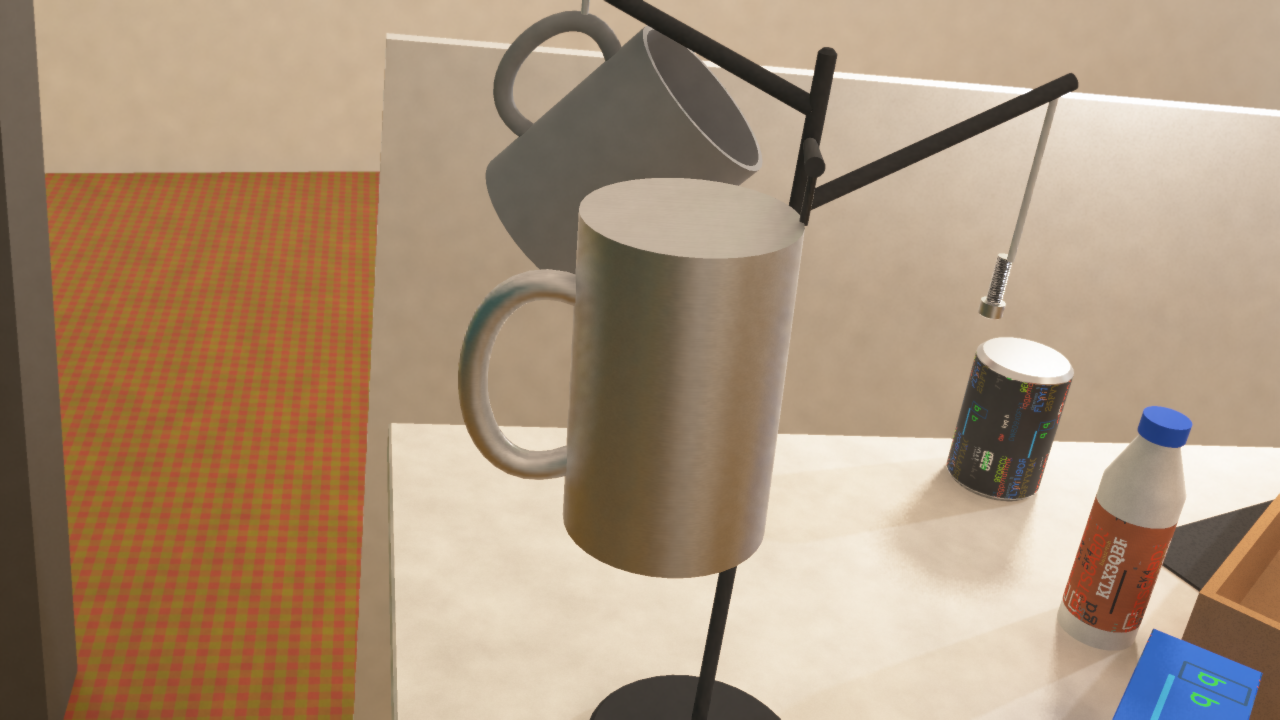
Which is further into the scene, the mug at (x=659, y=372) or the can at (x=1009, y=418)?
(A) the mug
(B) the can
(B)
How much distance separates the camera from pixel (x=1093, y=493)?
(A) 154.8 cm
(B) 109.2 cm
(B)
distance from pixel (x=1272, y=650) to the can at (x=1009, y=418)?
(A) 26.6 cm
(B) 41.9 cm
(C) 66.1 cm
(A)
